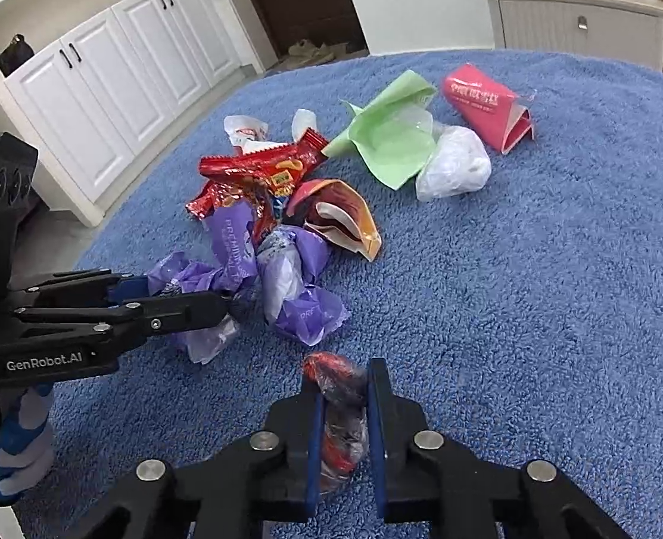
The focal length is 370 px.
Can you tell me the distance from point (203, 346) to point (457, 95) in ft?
0.756

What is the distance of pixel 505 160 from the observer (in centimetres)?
20.1

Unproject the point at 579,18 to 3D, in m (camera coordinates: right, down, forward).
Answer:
(0.762, -0.789, 0.745)

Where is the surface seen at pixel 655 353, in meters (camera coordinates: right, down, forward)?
(0.131, 0.034, 0.103)

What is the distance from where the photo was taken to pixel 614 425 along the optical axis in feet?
0.313

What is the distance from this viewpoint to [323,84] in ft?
1.254

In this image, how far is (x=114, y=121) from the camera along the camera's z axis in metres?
1.564

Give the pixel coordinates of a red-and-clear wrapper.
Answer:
(336, 405)

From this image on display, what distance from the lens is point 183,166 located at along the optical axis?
0.379 metres

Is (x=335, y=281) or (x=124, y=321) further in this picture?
(x=335, y=281)

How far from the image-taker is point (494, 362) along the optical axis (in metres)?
0.131

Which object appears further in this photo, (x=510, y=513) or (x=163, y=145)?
(x=163, y=145)

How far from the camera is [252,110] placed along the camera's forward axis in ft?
1.342

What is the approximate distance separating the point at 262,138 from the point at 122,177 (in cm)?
177.5

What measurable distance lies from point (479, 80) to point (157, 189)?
33.3 centimetres

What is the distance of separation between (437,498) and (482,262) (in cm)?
12.2

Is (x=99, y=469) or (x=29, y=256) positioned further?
(x=29, y=256)

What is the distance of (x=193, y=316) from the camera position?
0.168 meters

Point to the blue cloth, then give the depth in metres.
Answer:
(575,285), 0.137 metres
